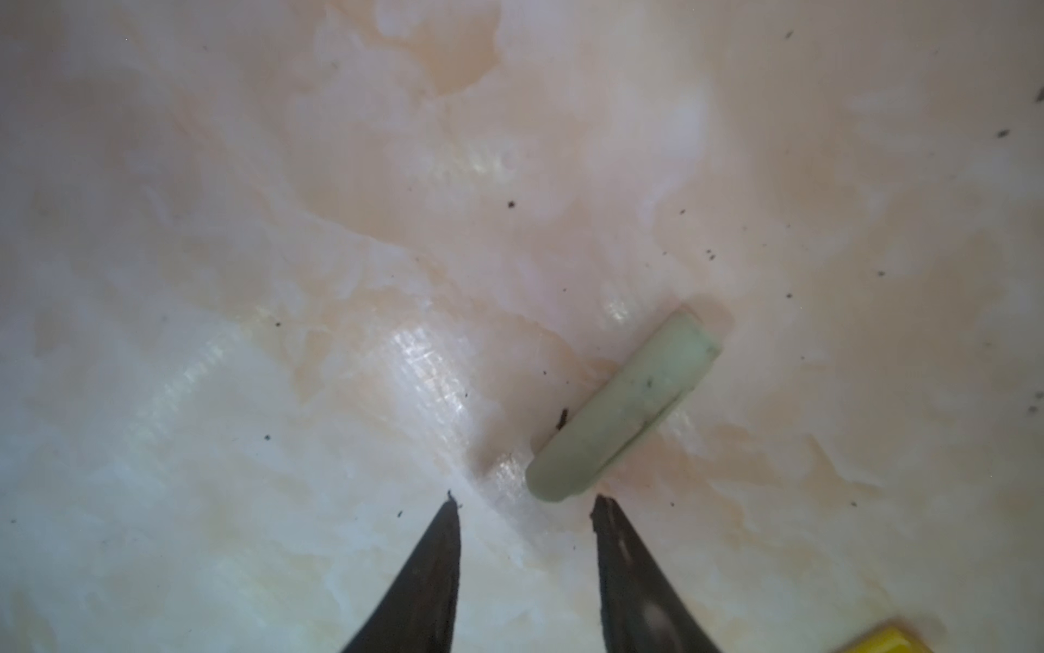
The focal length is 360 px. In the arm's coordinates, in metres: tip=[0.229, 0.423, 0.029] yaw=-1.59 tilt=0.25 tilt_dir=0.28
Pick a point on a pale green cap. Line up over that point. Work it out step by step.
Pale green cap: pixel (622, 406)
Going straight down, the gripper lands at: (526, 487)
Gap right in the picture ≈ 0.026 m
Gap up in the picture ≈ 0.025 m
Picture right, in the arm's axes = (cos(yaw), sin(yaw)) = (cos(-1.59), sin(-1.59)) = (-0.019, -1.000)
Picture up, in the arm's axes = (-sin(yaw), cos(yaw)) = (1.000, -0.019)
Move = gap right × picture right + gap up × picture up = 0.026 × (-0.019, -1.000) + 0.025 × (1.000, -0.019) = (0.025, -0.026) m
New position = tip + move = (0.229, 0.423) + (0.025, -0.026) = (0.254, 0.397) m
Length of the move = √(0.025² + (-0.026)²) = 0.036 m
Lined up before the move (within 0.02 m)? 0.036 ≥ 0.02, so no
